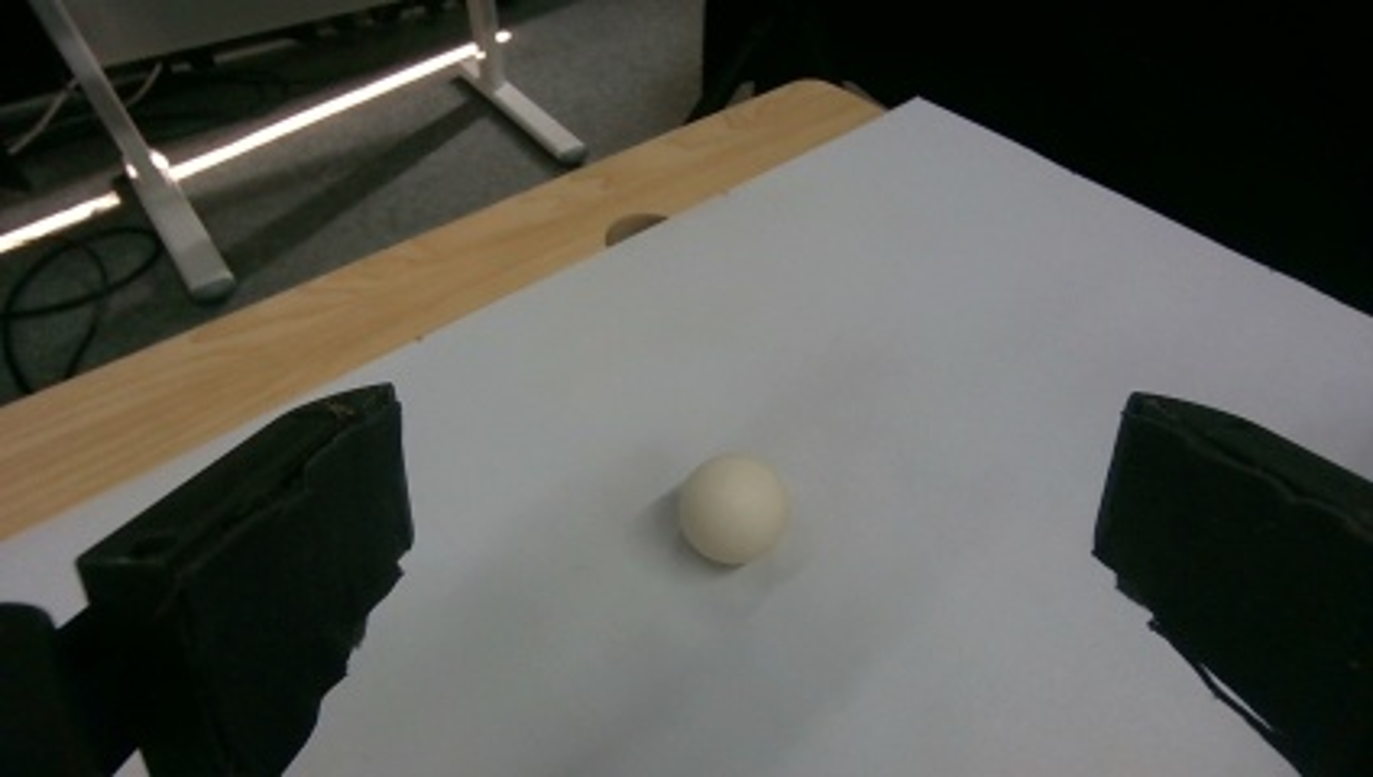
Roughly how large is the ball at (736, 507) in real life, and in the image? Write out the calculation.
Physical span: about 4.1 cm
Edge pixels: (680, 536), (781, 485)
Apparent span = sqrt((781 - 680)^2 + (536 - 485)^2) = 113 px
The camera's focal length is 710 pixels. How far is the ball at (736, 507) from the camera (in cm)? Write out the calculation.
Depth = focal length * physical span / apparent span = 710 * 4.1 / 113 = 25.8 cm
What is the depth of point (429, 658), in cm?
23.8
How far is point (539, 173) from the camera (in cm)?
154.8
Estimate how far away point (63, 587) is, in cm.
24.6
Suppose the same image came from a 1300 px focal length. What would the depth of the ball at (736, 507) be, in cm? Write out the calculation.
Depth = focal length * physical span / apparent span = 1300 * 4.1 / 113 = 47.2 cm
